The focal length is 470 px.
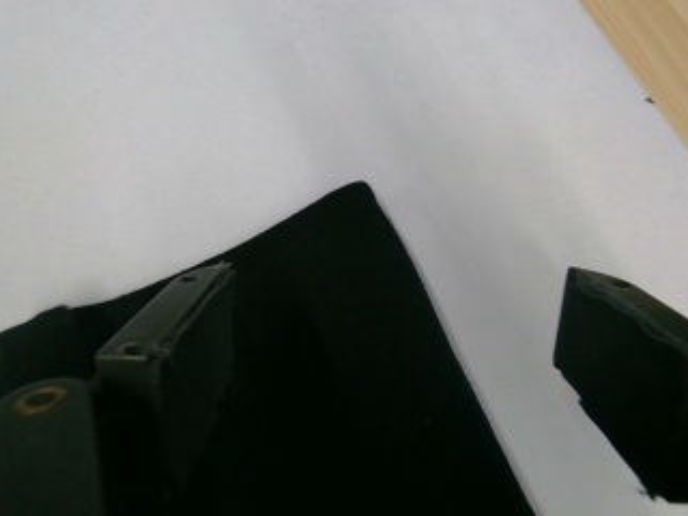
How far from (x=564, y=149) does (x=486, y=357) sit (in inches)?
3.14

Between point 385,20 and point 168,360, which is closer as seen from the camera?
point 168,360

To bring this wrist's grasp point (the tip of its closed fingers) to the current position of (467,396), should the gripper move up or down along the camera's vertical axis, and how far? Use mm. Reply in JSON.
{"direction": "down", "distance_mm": 30}

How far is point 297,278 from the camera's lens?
0.131 metres

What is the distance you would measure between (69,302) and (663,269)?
0.180 m

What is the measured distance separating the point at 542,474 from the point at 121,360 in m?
0.116

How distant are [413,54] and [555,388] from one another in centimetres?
11.8

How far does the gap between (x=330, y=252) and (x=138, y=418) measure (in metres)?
0.078

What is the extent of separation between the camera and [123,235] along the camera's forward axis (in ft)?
0.421

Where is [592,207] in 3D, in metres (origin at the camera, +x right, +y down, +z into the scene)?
(0.084, -0.017, 0.156)

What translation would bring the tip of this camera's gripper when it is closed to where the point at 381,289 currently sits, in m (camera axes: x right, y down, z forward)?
(0.000, 0.000, 0.020)

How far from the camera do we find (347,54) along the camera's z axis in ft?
0.518

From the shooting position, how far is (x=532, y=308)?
0.463ft

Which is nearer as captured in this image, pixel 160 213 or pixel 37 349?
pixel 37 349

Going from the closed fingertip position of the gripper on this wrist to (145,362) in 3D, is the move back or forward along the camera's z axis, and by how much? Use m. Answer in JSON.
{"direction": "back", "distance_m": 0.051}

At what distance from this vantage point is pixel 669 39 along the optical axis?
21.6 cm

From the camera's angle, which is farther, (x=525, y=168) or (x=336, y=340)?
(x=525, y=168)

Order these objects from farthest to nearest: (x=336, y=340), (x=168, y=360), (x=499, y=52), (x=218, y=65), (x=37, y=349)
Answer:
(x=499, y=52)
(x=218, y=65)
(x=336, y=340)
(x=37, y=349)
(x=168, y=360)

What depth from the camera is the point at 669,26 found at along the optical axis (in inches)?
8.62

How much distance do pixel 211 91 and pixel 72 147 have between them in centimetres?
4.4

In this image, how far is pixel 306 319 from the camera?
128mm

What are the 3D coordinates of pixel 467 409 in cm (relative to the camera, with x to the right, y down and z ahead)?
(3.4, 4.1, 12.7)

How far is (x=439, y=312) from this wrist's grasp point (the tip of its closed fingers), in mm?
31

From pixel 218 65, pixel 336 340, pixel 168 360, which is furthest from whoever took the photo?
pixel 218 65

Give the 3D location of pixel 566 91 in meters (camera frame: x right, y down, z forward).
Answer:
(0.081, -0.061, 0.169)

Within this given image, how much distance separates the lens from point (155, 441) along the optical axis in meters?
0.063

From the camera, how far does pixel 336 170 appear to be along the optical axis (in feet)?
0.474
